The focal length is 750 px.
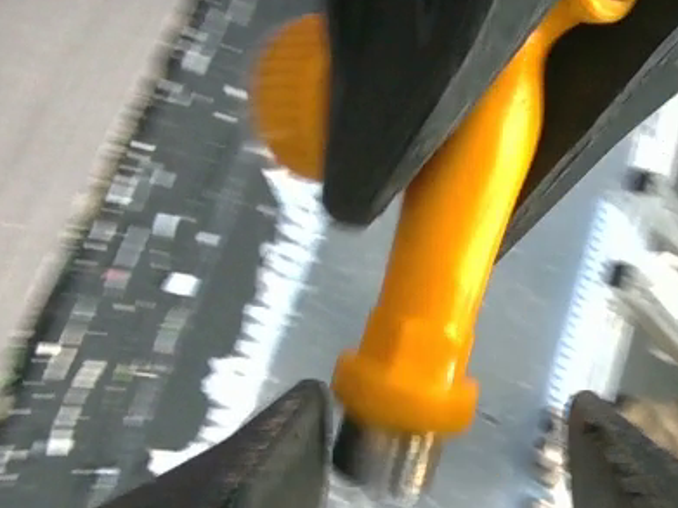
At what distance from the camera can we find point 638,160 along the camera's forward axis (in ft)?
2.654

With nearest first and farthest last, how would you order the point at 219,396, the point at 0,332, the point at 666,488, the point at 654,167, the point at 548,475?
the point at 666,488
the point at 0,332
the point at 219,396
the point at 548,475
the point at 654,167

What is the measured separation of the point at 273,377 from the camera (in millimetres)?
479

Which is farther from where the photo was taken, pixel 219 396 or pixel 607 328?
pixel 607 328

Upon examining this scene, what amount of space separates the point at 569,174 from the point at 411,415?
0.054 m

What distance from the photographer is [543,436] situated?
27.69 inches

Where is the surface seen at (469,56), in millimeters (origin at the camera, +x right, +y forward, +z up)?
(19, 111, 29)

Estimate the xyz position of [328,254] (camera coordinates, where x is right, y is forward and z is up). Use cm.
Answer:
(-0.5, 50.7, -0.1)

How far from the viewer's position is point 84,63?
0.395m

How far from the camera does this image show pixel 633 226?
81.2 cm

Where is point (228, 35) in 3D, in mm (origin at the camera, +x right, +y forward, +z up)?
(-60, 450, 123)

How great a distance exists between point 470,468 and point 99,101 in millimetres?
413

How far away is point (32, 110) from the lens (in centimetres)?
37.9

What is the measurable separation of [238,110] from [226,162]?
0.032 metres

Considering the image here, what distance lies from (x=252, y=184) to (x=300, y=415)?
0.350m

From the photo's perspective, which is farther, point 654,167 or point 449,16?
point 654,167

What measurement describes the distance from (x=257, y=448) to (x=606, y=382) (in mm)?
765

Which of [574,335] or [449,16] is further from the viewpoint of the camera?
[574,335]

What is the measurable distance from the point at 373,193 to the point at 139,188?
12.18 inches

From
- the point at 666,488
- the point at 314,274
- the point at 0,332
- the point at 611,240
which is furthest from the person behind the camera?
the point at 611,240

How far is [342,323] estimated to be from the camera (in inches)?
20.39

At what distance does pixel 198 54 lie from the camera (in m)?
0.438

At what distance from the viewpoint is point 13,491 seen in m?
0.376
